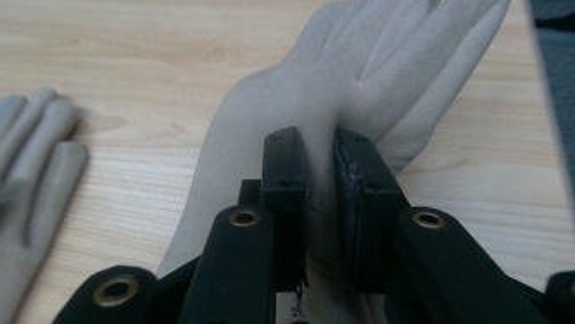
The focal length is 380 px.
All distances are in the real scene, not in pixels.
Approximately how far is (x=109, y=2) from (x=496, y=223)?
0.291 m

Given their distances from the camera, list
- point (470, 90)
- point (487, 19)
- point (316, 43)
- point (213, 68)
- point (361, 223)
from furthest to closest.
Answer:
point (213, 68), point (470, 90), point (316, 43), point (487, 19), point (361, 223)

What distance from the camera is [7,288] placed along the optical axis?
0.157 metres

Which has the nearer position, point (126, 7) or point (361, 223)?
point (361, 223)

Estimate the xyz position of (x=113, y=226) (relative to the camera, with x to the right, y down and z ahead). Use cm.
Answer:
(-8.4, 3.1, 17.8)

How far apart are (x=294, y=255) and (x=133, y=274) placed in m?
0.032

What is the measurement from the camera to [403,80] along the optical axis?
0.362ft

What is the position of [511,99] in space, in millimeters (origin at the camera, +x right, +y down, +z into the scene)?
(118, -33, 198)

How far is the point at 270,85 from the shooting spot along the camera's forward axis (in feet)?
0.402

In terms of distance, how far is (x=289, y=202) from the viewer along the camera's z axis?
74mm

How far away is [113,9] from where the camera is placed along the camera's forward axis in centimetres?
27.0

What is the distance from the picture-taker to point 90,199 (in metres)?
0.187

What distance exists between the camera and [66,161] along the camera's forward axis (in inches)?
7.45

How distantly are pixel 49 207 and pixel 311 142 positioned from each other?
0.473ft

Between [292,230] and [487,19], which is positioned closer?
[292,230]

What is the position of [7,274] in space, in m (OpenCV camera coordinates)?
(-0.120, 0.048, 0.158)

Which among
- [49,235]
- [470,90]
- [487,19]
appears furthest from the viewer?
[470,90]

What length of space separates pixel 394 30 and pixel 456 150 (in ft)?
0.290

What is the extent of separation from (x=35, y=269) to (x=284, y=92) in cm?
14.2

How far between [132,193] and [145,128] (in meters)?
0.041

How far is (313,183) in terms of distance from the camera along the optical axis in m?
0.100

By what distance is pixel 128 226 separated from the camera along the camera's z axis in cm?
17.7
